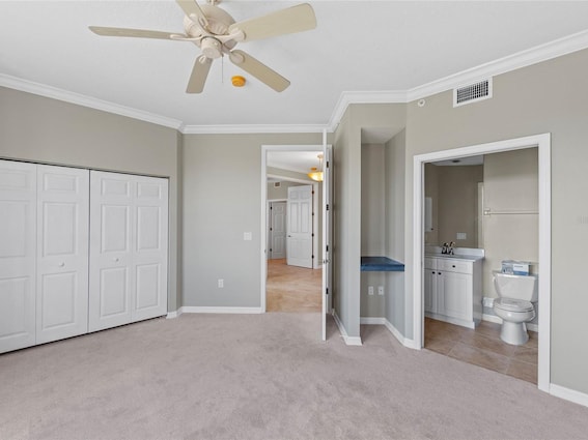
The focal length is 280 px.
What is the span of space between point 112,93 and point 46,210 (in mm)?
1412

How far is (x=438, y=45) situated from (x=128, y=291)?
13.3 ft

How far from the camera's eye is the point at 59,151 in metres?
2.84

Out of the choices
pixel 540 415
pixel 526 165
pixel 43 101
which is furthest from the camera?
pixel 526 165

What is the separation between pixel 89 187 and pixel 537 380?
4.67 m

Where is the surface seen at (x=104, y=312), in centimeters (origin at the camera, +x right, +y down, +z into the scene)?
(-225, 109, 318)

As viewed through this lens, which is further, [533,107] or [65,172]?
[65,172]

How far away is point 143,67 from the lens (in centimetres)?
241

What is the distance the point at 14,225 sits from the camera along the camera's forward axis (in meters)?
2.58

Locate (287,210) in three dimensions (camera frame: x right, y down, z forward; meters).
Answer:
(-0.21, -0.28, 8.42)

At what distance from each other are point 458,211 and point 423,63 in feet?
8.37

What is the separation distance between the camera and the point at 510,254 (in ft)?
11.7

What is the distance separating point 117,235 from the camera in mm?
3281

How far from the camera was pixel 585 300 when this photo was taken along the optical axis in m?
2.11

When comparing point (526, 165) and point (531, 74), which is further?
point (526, 165)

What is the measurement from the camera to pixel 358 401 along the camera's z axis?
6.73 feet

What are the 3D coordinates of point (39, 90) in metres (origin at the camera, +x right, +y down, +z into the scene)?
(-2.57, -1.31, 2.69)

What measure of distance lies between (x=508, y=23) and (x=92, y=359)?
430 cm

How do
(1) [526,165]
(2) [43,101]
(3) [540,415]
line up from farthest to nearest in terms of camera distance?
(1) [526,165] → (2) [43,101] → (3) [540,415]

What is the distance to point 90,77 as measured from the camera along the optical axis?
2559mm

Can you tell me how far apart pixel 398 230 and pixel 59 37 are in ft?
11.6

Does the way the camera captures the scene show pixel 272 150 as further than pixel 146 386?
Yes

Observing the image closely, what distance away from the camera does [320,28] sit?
1.94 m
